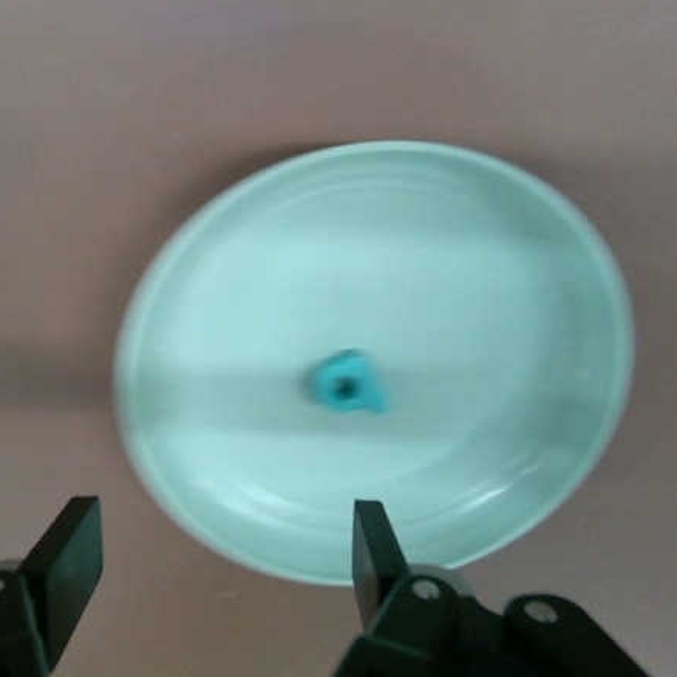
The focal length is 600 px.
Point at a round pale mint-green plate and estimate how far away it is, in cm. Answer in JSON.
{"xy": [428, 258], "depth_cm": 23.5}
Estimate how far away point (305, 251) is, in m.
0.233
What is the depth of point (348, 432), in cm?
26.5
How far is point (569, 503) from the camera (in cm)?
29.1
